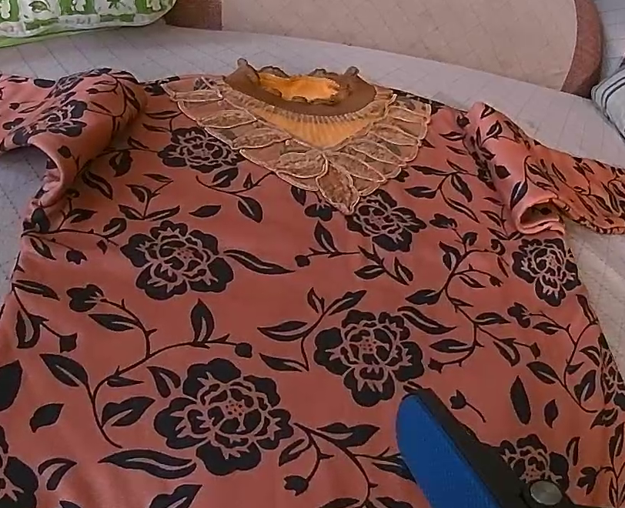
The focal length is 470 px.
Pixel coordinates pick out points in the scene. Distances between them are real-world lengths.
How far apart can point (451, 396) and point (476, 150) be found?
12.13 inches

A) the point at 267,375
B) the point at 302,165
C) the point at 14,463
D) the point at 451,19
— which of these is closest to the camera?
the point at 14,463

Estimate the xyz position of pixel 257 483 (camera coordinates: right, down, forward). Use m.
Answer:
(-0.025, 0.124, 0.235)

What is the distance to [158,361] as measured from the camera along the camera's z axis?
10.77 inches

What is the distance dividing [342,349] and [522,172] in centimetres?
27.2

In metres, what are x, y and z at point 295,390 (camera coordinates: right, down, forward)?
(-0.008, 0.083, 0.283)

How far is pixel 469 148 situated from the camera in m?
0.51

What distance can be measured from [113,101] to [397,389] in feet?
1.10

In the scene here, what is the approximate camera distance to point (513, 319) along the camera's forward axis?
1.172 ft

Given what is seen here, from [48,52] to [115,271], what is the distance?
15.44 inches

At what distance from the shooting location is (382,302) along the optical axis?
34.5 cm

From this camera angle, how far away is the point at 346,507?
9.23 inches

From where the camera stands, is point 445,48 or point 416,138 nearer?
point 416,138

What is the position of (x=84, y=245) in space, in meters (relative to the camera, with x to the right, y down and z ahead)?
(-0.164, -0.007, 0.316)

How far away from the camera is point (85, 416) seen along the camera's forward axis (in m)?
0.23

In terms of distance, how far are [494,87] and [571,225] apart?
0.949 ft

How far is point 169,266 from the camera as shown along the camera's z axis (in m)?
0.32

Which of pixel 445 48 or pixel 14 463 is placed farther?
pixel 445 48

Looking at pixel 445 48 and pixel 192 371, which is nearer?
pixel 192 371

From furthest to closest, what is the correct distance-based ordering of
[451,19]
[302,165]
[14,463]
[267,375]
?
[451,19] → [302,165] → [267,375] → [14,463]

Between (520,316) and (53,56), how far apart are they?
23.48 inches

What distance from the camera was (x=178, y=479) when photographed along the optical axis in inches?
8.90

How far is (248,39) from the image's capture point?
60.5 cm
